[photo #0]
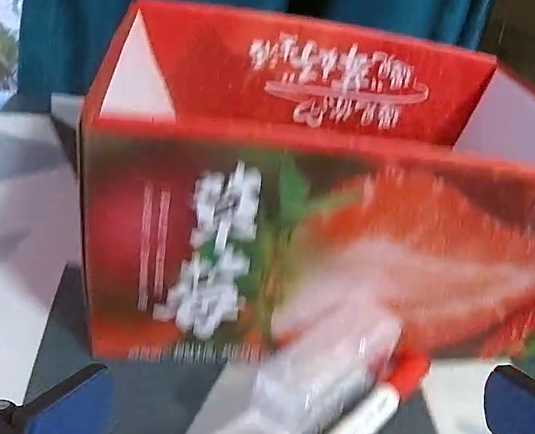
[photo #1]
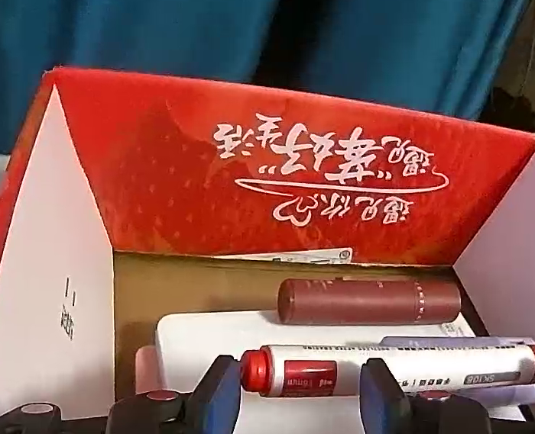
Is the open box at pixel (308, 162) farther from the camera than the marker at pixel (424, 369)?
Yes
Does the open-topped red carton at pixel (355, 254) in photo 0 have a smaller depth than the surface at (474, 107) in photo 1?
Yes
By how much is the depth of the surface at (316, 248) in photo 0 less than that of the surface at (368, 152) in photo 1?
8.1 cm
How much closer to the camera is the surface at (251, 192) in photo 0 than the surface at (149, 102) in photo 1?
6.0 cm
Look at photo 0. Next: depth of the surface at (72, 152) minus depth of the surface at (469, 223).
Roughly 18.6 cm
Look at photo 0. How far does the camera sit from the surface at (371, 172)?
Roughly 23.3 cm
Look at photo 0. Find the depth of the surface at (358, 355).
Roughly 23.3 cm
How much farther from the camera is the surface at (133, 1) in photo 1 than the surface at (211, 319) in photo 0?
8.8 cm
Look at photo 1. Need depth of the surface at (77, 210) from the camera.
Roughly 27.1 cm
